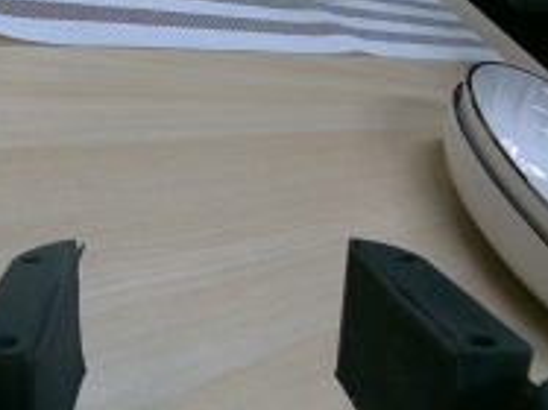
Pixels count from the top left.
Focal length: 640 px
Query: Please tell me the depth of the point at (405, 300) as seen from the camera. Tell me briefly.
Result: 84mm or so.
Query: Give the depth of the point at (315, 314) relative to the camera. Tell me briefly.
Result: 195mm, roughly.
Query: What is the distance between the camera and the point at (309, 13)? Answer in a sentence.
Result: It's roughly 371mm from the lens.
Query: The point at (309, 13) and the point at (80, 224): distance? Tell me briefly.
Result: Just about 244mm.
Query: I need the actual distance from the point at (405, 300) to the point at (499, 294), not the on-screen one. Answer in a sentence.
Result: They're about 198mm apart.
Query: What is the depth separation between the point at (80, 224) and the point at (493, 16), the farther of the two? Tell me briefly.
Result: by 488mm
